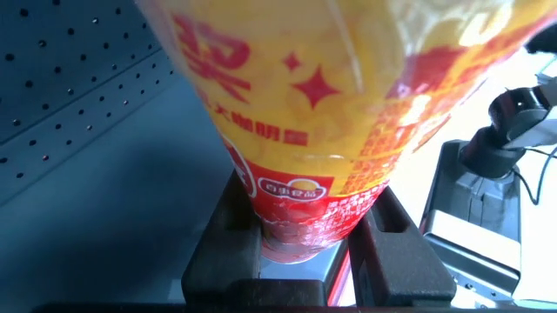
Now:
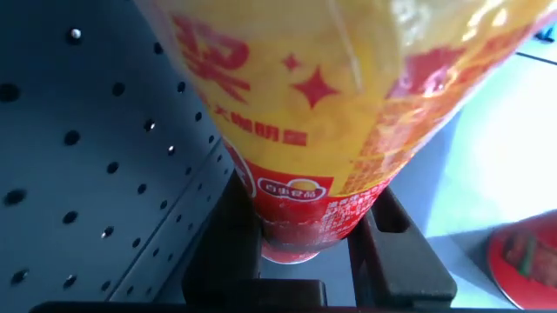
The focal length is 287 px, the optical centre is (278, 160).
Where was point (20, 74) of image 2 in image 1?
out of view
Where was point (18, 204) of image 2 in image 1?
out of view
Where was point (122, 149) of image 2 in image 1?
[51, 40]
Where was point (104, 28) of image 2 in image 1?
out of view
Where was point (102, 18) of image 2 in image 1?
out of view
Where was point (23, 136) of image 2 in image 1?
out of view
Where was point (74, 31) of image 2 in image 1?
out of view
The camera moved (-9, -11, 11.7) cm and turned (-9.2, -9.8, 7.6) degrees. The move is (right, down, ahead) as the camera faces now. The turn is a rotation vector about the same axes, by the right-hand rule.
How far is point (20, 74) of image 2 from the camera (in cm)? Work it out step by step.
Same point in image 1: out of view, so can't triangulate
Depth by eye ≈ 8.4 cm
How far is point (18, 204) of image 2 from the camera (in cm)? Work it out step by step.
Same point in image 1: out of view, so can't triangulate
Depth by eye ≈ 9.9 cm
